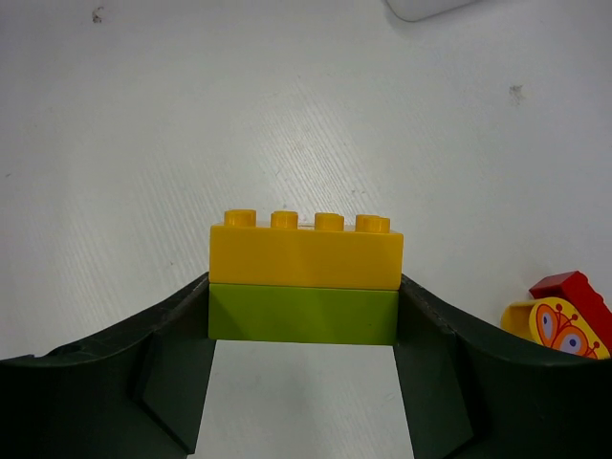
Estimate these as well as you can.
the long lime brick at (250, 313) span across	0.018 meters.
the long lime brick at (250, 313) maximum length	0.061 meters.
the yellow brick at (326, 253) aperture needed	0.020 meters.
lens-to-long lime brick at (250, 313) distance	0.122 meters.
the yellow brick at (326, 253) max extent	0.062 meters.
